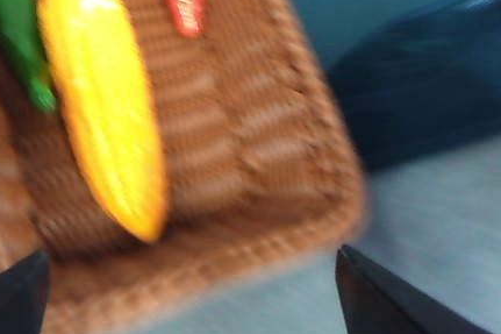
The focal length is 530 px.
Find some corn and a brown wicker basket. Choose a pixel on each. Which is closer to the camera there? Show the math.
Corn: at (97, 65), depth ≈ 26.8 cm
Brown wicker basket: at (264, 176), depth ≈ 31.9 cm
Compare the depths: 26.8 < 31.9
Closer: corn
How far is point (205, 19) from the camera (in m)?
0.352
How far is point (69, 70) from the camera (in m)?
0.267
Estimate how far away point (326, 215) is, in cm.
27.4
